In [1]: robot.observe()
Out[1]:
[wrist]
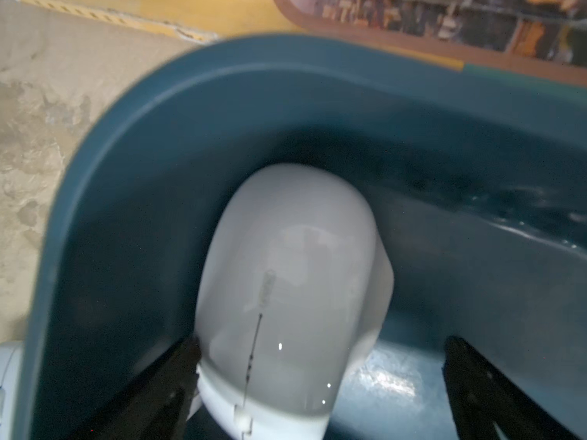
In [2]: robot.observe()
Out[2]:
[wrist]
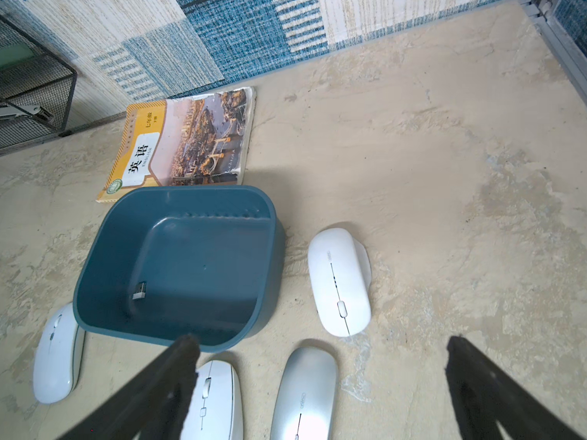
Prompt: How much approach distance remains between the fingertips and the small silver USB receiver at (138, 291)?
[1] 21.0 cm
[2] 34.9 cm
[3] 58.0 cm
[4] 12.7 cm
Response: [1] 21.0 cm

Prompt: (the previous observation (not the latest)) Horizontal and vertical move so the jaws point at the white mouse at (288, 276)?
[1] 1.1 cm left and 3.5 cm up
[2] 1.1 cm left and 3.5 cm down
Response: [1] 1.1 cm left and 3.5 cm up

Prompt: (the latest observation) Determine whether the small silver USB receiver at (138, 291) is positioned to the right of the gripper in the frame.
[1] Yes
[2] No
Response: [2] No

